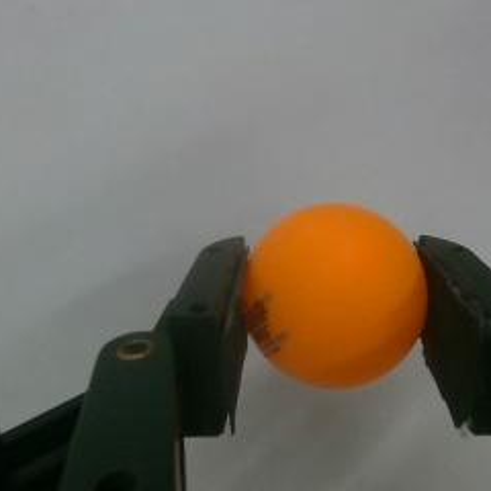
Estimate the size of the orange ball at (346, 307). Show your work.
True span: about 3.3 cm
Endpoints: (270, 231), (400, 361)
Span in the image = sqrt((400 - 270)^2 + (361 - 231)^2) = 184 px
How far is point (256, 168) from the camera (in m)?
0.189
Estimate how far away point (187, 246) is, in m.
0.165
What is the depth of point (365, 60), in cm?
23.9
